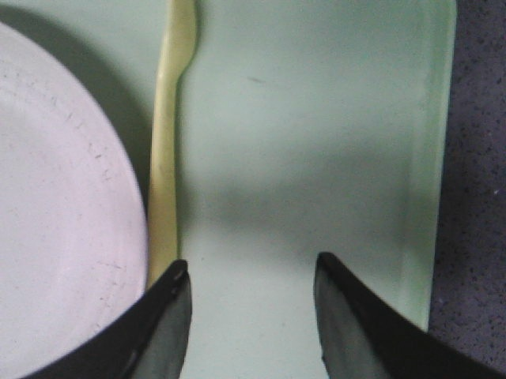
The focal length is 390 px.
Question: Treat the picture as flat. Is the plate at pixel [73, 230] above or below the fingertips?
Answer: above

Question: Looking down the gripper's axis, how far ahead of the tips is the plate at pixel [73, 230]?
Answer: roughly 6.0 centimeters

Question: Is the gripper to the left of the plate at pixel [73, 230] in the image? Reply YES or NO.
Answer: NO

